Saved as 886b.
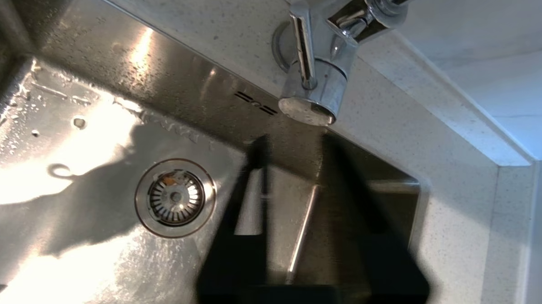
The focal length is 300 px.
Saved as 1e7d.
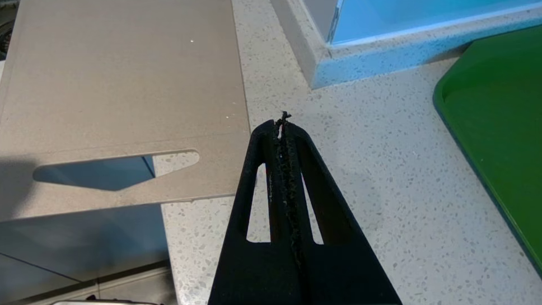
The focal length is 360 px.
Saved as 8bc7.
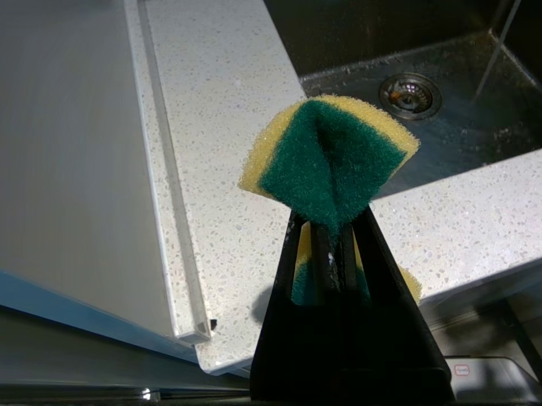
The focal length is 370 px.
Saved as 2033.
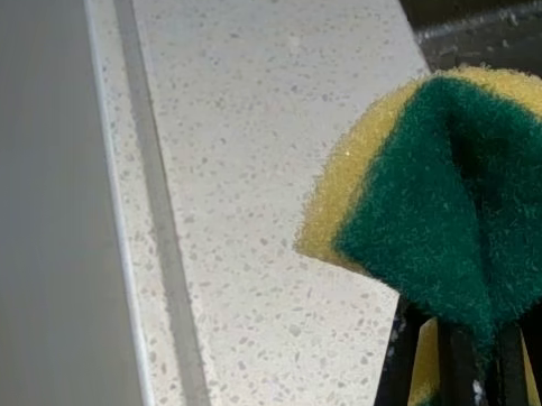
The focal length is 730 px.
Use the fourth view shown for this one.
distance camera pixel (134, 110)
It's about 38.7 cm away.
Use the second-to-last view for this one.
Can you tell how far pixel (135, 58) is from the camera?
Roughly 41.2 cm from the viewpoint.
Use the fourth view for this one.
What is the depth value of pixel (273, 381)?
Around 32.0 cm.
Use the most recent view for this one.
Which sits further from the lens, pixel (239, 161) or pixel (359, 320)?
Pixel (239, 161).
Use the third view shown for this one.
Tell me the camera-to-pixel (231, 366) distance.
I'd say 28.8 cm.
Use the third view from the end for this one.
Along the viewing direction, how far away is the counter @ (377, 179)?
About 34.2 cm.
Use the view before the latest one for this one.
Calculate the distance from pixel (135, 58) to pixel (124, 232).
It's about 25.9 cm.
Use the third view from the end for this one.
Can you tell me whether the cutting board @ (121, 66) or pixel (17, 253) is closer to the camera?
Pretty sure it's the cutting board @ (121, 66).
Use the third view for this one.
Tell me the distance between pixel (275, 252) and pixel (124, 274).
They're about 14.2 cm apart.
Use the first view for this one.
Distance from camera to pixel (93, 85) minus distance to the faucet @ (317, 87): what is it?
About 19.8 cm further away.
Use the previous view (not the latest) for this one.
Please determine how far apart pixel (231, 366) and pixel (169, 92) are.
It comes to 28.3 cm.
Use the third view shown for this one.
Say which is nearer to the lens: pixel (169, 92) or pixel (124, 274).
That's pixel (124, 274).
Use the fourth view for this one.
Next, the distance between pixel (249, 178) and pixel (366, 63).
That's roughly 9.1 cm.
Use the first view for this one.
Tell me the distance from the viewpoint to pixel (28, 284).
Somewhere near 35.0 cm.
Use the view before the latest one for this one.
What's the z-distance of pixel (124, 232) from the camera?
The depth is 23.0 cm.
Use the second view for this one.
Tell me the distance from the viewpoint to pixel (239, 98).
36.9 cm from the camera.
